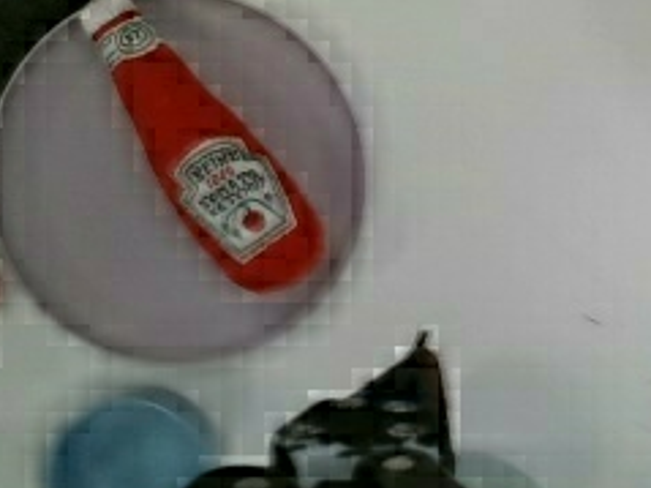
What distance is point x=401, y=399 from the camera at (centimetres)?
14.9
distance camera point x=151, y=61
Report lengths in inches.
21.8
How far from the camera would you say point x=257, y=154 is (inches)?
21.4
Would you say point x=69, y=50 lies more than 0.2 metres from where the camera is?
yep
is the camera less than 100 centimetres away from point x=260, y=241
yep
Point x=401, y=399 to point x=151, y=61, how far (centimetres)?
44.8
